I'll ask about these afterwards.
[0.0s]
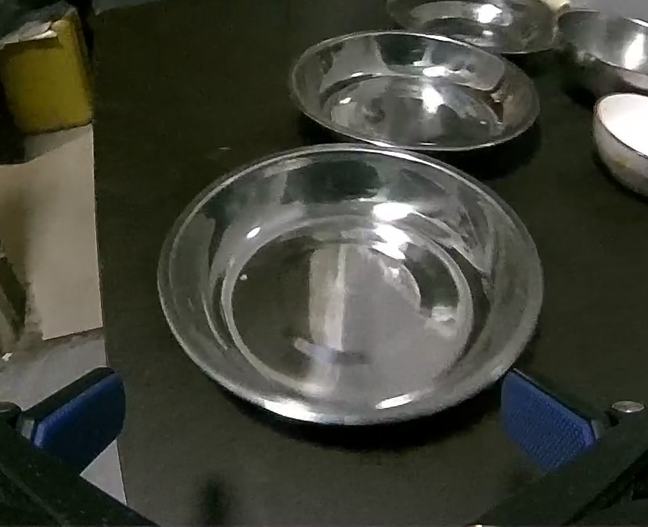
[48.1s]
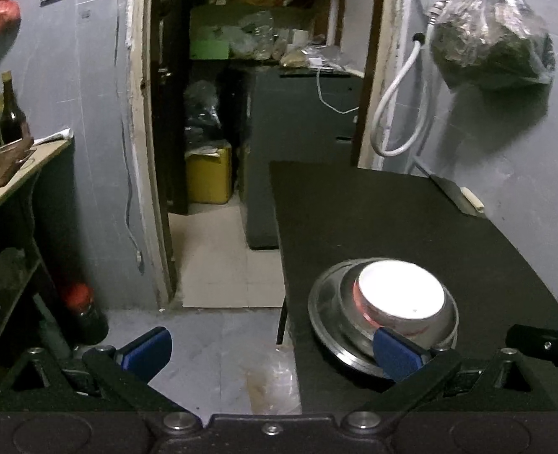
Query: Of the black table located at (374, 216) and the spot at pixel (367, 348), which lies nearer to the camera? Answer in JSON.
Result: {"estimate": "spot at pixel (367, 348)"}
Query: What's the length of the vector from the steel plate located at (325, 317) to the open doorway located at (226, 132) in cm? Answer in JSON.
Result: {"estimate_cm": 166.2}
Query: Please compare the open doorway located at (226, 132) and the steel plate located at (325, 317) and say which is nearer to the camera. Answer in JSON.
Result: {"estimate": "steel plate"}
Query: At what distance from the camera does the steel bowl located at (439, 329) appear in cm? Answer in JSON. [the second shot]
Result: {"estimate_cm": 25.2}
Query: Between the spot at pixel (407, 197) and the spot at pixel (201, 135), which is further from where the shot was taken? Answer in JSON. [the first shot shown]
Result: {"estimate": "spot at pixel (201, 135)"}
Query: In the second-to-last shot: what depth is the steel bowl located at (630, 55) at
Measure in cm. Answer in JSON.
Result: {"estimate_cm": 40.9}
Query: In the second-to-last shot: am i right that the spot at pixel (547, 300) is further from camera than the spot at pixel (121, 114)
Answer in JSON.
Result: {"estimate": false}
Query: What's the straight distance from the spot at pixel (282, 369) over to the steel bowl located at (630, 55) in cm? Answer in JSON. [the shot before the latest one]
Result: {"estimate_cm": 38.3}
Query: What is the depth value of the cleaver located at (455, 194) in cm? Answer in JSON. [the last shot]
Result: {"estimate_cm": 65.9}
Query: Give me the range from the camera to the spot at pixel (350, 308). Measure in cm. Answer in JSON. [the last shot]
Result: {"estimate_cm": 26.8}
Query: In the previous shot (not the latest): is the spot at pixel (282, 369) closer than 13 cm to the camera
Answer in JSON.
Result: {"estimate": false}
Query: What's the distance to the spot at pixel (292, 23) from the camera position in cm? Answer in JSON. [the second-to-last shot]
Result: {"estimate_cm": 50.3}
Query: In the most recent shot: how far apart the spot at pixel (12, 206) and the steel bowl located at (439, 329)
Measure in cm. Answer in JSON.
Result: {"estimate_cm": 109.9}
